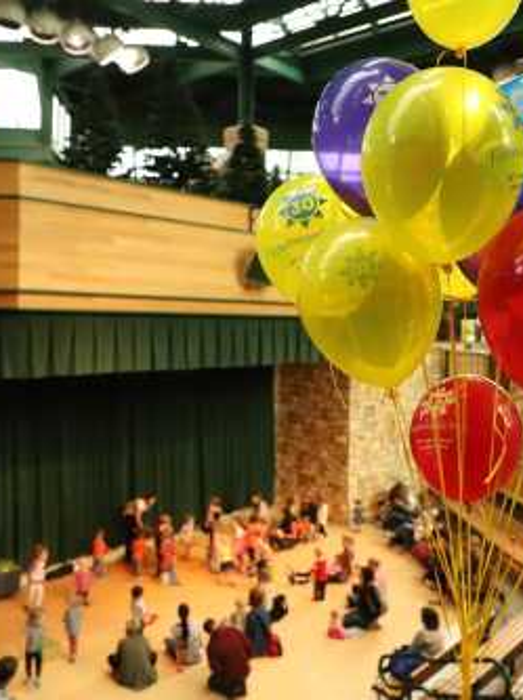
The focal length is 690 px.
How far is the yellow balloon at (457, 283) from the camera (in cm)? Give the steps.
Opposite edges: (441, 288), (477, 288)
Real size: about 18.4 cm
Apparent size = 477 - 441 = 36 px
Depth = focal length * real size / apparent size = 690 * 18.4 / 36 = 352.7 cm
